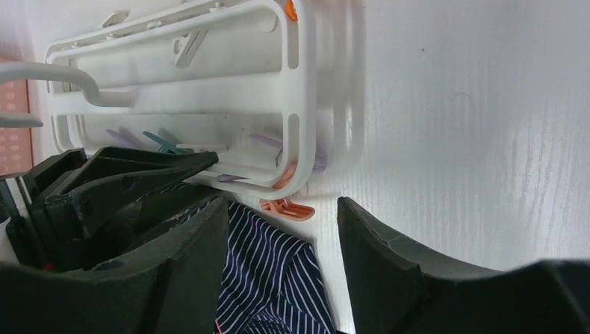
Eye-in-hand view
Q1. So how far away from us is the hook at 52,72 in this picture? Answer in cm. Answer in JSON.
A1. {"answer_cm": 21.5}

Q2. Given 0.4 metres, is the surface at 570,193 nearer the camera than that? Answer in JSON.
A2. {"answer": true}

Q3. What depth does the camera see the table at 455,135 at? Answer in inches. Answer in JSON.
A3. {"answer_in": 7.6}

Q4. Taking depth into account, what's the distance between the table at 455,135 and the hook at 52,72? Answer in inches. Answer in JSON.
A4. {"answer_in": 10.5}

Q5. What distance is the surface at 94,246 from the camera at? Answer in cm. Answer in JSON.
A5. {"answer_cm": 16.0}

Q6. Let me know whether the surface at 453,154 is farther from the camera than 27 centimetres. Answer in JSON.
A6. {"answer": false}

